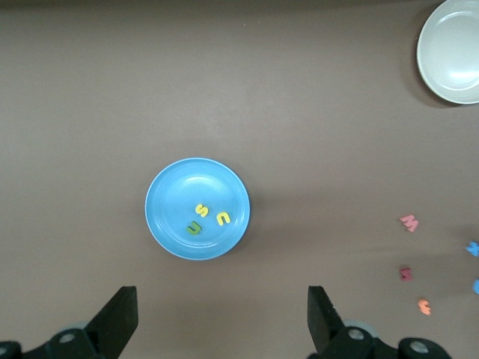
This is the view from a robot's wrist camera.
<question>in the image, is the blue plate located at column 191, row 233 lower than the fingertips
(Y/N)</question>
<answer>N</answer>
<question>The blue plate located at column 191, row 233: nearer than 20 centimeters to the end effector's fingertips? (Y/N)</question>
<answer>N</answer>
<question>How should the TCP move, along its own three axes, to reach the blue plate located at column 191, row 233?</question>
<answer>left by 8.8 centimeters, down by 7.3 centimeters, forward by 40.0 centimeters</answer>
